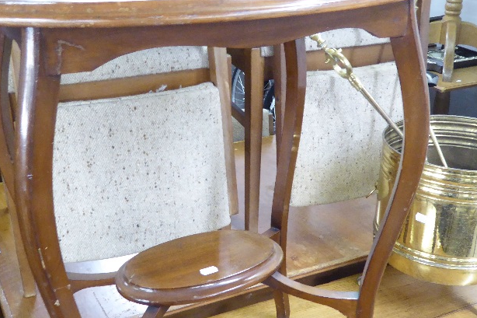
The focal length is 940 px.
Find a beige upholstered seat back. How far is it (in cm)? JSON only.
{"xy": [138, 171], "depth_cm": 174.3}
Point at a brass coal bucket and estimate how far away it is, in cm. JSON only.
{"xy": [464, 204], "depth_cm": 166.6}
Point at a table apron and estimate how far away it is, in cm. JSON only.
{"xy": [206, 33], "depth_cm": 124.6}
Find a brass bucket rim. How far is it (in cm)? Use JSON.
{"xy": [464, 128], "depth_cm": 186.9}
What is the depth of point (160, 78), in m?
1.745
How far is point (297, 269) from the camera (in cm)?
187.3
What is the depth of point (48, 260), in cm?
127.0
